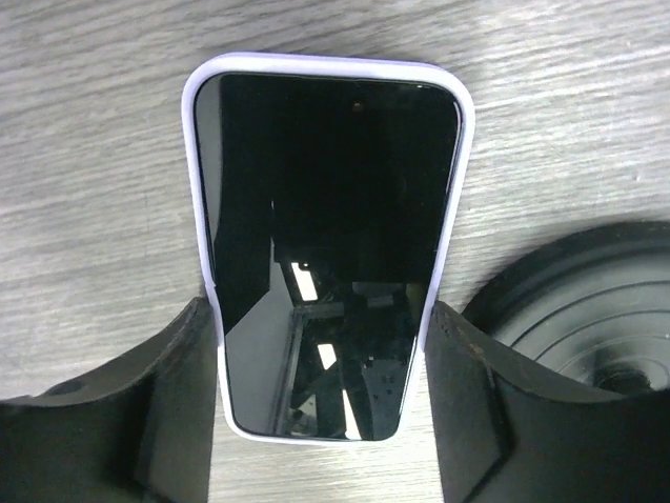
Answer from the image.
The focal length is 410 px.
Please report the distance between the lens and the wood-grain table located at (x=94, y=136). Measure in cm. Tell me briefly. Around 11.8 cm.
Can you tell how far the phone located at (x=327, y=252) is from the camera (cm)? Tell me briefly. 13.2 cm.
Which is closer: point (x=140, y=59), point (x=193, y=423)? Tell me briefly. The nearer one is point (x=193, y=423).
Which one is more in the foreground, point (x=67, y=288) or point (x=637, y=127)? Tell me briefly. Point (x=637, y=127), by the look of it.
